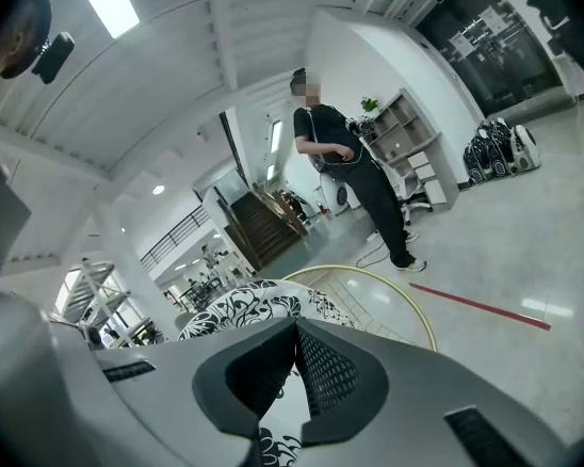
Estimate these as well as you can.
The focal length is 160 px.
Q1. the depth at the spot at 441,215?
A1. Approx. 1.23 m.

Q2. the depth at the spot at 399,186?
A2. Approx. 1.42 m.

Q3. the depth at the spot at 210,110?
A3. Approx. 1.62 m.

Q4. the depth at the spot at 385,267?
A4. Approx. 1.30 m.

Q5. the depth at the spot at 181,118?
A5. Approx. 1.51 m.

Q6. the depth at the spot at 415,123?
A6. Approx. 1.24 m.

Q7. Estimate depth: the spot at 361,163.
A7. Approx. 1.06 m.

